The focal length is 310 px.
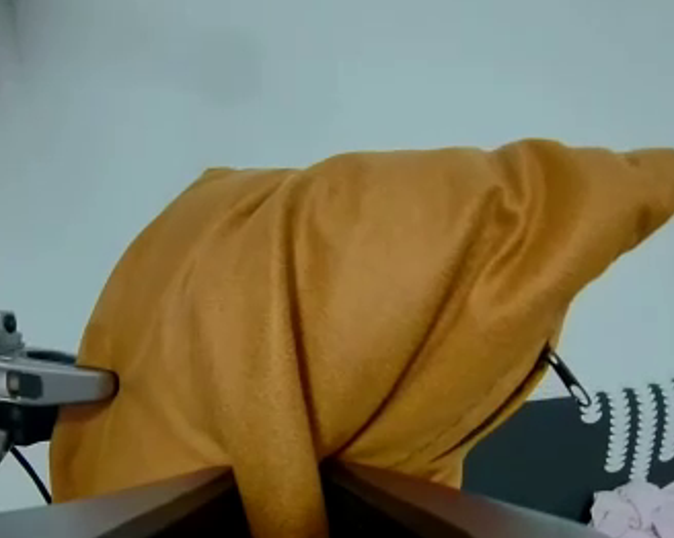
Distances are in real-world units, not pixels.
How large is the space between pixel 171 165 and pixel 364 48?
555mm

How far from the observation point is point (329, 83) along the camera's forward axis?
2.004ft

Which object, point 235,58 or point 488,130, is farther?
point 235,58

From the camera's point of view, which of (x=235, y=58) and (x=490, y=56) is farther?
(x=235, y=58)

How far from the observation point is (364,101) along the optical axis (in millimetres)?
604

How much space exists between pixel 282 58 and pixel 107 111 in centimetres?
59.6

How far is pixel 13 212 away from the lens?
2.839 feet

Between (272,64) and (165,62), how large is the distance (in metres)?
0.326

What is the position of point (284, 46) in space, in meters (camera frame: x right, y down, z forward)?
(-0.098, -0.489, 0.611)

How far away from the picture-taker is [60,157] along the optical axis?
863mm

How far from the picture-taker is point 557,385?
62.3 cm

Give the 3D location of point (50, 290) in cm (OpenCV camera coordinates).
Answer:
(-122.1, 5.2, 100.1)

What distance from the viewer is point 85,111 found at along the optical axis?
793 millimetres

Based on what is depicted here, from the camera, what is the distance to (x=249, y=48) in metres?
0.630

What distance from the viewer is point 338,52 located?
23.19 inches

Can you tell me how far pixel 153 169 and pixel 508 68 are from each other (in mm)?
872

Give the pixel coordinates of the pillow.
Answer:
(360, 333)
